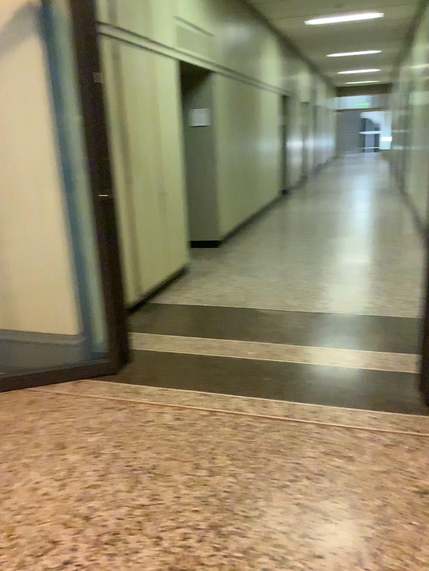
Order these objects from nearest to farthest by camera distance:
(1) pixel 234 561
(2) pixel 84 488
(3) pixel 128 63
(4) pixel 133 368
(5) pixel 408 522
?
(1) pixel 234 561 < (5) pixel 408 522 < (2) pixel 84 488 < (4) pixel 133 368 < (3) pixel 128 63

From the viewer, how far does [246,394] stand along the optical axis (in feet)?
9.75

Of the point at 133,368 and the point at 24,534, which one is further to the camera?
the point at 133,368

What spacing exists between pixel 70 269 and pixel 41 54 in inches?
50.3

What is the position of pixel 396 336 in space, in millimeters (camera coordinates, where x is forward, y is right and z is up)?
(3653, 1286, -363)

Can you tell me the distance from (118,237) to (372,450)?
2.77 metres

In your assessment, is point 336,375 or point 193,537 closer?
point 193,537

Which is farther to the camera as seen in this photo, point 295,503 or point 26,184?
point 26,184

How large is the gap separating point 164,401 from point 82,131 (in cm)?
163

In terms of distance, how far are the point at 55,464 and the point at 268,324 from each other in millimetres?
2061

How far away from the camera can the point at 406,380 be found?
9.97 ft

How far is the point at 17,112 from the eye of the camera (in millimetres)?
3021

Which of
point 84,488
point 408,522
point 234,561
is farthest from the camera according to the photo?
point 84,488

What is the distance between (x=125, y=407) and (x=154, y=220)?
2.44 meters

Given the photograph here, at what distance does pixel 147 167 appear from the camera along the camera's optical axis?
472 cm

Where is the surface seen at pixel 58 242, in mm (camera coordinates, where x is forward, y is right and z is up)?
(3232, -988, 271)

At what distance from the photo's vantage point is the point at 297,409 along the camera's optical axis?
2.78 m

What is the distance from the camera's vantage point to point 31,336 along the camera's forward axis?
3.45 meters

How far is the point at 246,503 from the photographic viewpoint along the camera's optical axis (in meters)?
2.10

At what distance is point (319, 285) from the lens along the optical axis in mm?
4855

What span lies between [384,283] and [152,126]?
2582mm

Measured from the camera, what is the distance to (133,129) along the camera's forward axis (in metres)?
4.40

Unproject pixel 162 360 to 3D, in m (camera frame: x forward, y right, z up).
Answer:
(3.47, -0.35, -0.51)
